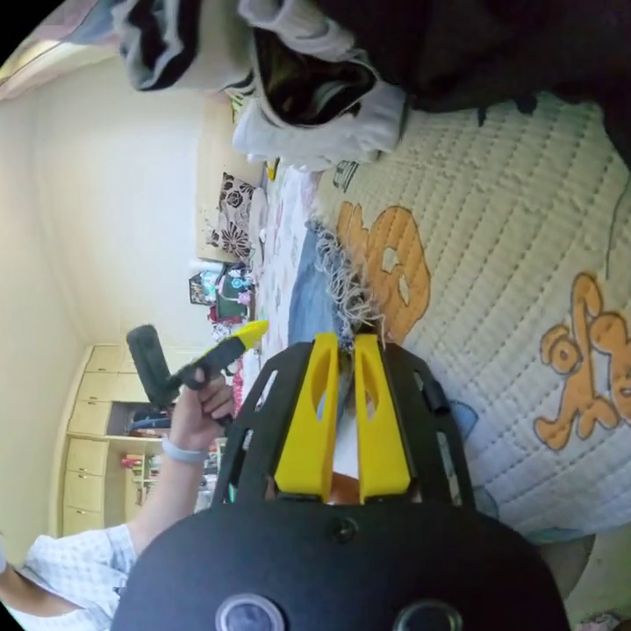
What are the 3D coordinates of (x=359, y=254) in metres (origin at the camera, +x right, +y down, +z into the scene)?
(0.041, -0.059, 0.231)

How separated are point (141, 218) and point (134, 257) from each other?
0.556 metres

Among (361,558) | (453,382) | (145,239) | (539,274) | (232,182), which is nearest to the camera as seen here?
(361,558)

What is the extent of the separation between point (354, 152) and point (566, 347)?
0.766ft

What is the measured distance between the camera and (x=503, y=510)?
0.074 metres

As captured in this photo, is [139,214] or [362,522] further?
[139,214]

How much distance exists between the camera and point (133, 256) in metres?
2.683

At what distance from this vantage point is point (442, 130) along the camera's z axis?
0.411ft

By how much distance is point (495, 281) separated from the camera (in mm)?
96

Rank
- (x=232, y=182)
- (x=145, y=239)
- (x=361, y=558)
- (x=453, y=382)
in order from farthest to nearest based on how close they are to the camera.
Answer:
1. (x=145, y=239)
2. (x=232, y=182)
3. (x=453, y=382)
4. (x=361, y=558)

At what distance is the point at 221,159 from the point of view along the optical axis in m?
1.984

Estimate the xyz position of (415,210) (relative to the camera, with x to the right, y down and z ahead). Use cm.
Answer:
(6.7, -7.5, 15.4)

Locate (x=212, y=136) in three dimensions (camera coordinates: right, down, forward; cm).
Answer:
(-96.5, -162.6, 183.5)

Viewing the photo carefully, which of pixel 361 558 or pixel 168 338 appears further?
pixel 168 338

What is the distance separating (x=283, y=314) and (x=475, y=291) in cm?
56.6

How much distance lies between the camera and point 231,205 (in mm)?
2080

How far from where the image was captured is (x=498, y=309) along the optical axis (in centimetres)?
9.4

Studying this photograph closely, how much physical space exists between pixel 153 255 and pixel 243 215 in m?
1.514

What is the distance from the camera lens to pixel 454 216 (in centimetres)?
12.1

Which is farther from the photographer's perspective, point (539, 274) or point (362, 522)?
point (539, 274)

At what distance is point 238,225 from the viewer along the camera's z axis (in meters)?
2.152

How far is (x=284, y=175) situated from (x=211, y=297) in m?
2.147

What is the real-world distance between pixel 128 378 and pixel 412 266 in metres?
4.314
